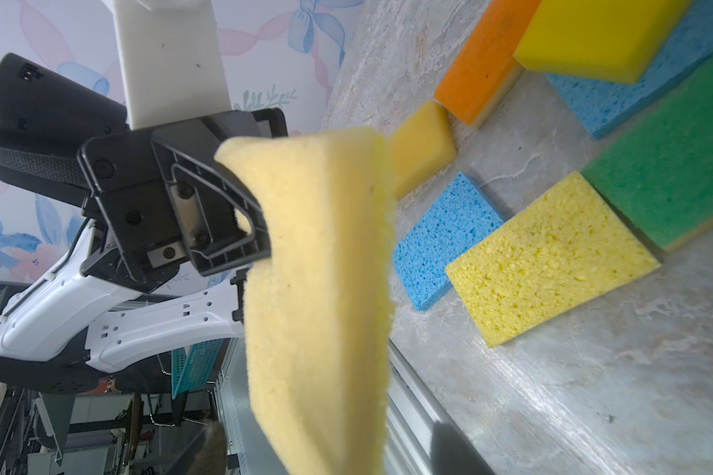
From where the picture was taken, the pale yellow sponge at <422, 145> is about 347 mm away.
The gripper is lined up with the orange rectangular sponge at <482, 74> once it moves 152 mm to the right and 100 mm up.
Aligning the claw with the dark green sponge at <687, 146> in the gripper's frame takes 212 mm to the right and 60 mm up.
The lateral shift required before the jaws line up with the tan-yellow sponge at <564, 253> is 173 mm to the right.
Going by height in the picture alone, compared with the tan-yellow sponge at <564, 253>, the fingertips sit lower.
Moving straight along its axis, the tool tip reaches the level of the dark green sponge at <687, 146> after 129 mm.
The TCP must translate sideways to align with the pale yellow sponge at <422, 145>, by 108 mm to the right.
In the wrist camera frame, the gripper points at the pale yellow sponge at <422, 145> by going up.
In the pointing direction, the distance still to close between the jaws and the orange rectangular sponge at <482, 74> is 283 mm.
